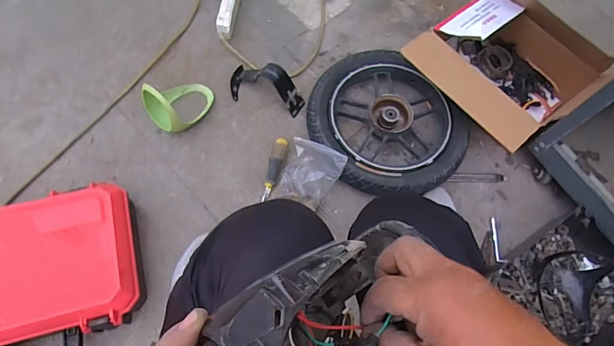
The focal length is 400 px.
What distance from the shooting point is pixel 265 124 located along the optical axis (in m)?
0.944

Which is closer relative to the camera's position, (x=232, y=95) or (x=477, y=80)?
(x=477, y=80)

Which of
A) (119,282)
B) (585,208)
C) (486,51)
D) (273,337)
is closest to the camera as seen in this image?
(273,337)

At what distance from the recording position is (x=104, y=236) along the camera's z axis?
722 millimetres

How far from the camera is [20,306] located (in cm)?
68.5

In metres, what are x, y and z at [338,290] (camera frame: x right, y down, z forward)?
(0.027, 0.102, 0.348)

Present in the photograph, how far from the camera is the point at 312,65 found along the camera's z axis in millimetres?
1014

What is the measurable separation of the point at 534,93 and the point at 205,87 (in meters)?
0.791

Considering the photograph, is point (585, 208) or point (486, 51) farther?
point (486, 51)

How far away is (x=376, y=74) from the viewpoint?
94.7 centimetres

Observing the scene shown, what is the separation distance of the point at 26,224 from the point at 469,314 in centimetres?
78.2

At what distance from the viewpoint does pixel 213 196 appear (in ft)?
2.878

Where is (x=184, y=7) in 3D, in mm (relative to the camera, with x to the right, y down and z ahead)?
(-322, -434, 1059)

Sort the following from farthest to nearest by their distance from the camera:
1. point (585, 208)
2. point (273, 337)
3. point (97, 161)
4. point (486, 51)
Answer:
point (486, 51)
point (97, 161)
point (585, 208)
point (273, 337)

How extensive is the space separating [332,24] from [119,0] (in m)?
0.570

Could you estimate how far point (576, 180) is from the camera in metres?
0.800

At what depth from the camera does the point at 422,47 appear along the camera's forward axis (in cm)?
86.6

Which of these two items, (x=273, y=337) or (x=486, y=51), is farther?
(x=486, y=51)

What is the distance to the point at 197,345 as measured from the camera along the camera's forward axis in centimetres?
21.4

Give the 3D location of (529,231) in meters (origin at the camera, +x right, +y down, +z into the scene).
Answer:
(0.483, 0.126, 0.876)

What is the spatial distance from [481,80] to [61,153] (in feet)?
3.083

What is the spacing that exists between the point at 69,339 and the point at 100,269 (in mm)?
137

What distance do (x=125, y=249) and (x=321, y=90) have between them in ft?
1.697
